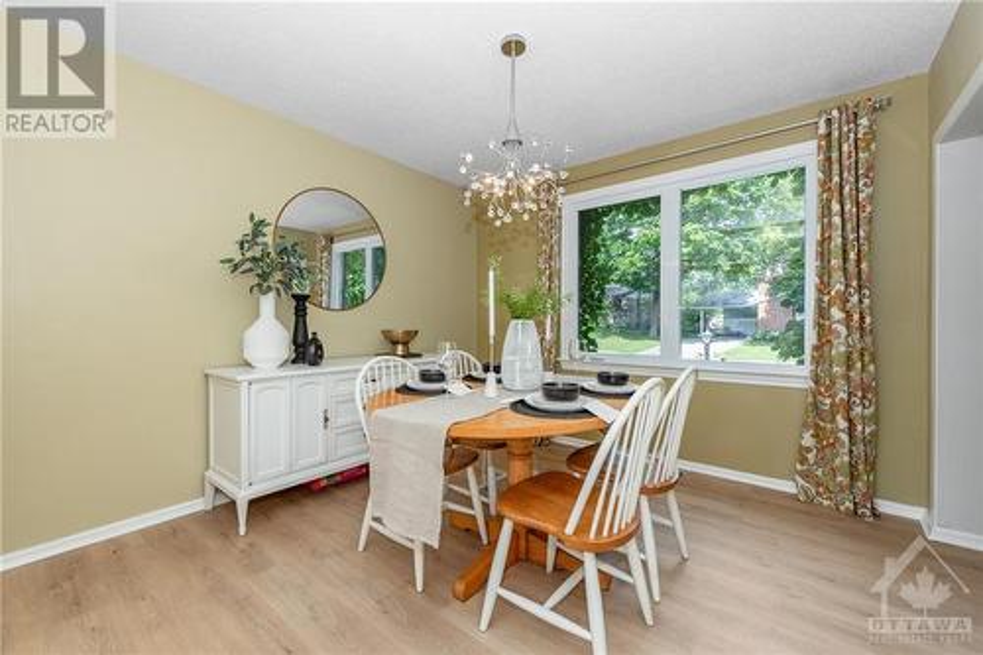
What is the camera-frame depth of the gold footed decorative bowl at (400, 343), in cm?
347.9
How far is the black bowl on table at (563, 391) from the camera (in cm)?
175.1
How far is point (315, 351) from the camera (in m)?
2.76
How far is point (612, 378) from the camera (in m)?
2.12
